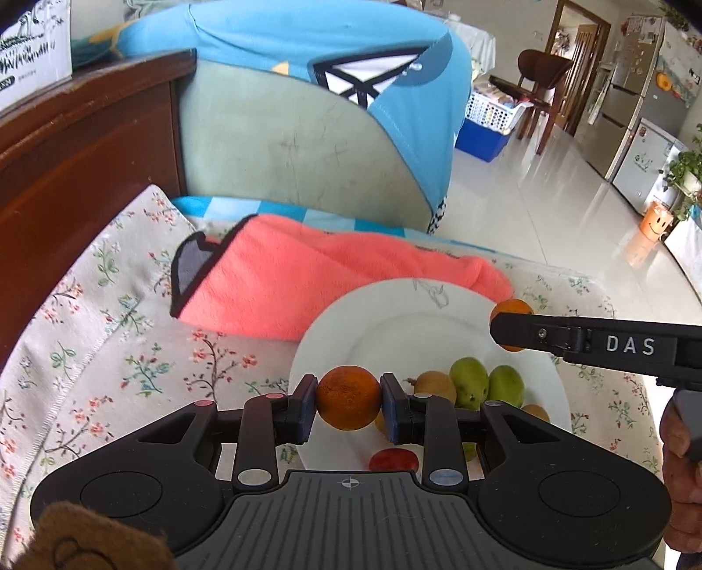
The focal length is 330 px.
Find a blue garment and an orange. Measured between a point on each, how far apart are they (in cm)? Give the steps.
Blue garment: pixel (301, 38), depth ≈ 23.2 cm
Orange: pixel (349, 397), depth ≈ 13.0 cm
Offset across the image ≈ 29.2 cm
Depth offset = 23.2 − 13.0 = 10.2 cm
Total distance = √(offset across the image² + depth offset²) = √(29.2² + 10.2²) = 30.9 cm
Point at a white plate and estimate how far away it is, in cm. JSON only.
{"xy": [403, 327], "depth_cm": 24.0}
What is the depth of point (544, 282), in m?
0.33
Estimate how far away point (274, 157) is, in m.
0.33
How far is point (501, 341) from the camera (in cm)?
17.4
